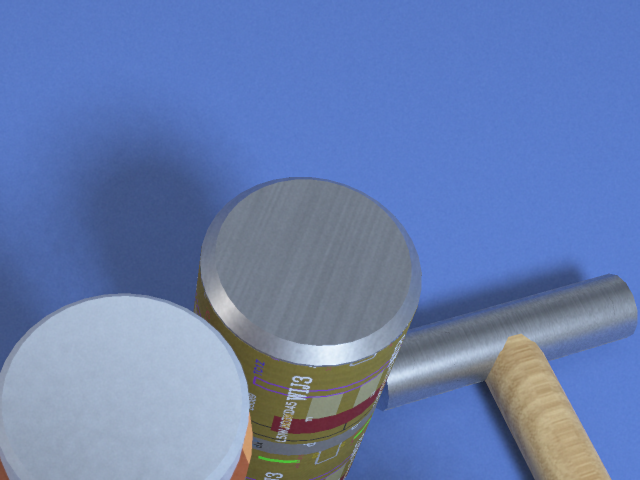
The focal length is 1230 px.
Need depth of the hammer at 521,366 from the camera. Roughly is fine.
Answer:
46 centimeters.
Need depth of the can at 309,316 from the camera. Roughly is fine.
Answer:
35 centimeters.
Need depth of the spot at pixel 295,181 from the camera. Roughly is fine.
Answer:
37 centimeters.
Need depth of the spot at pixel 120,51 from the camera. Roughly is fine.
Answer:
55 centimeters.
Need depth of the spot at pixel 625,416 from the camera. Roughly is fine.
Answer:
49 centimeters.
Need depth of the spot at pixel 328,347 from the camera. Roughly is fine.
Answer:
34 centimeters.
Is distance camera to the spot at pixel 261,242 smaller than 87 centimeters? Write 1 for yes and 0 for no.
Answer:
1
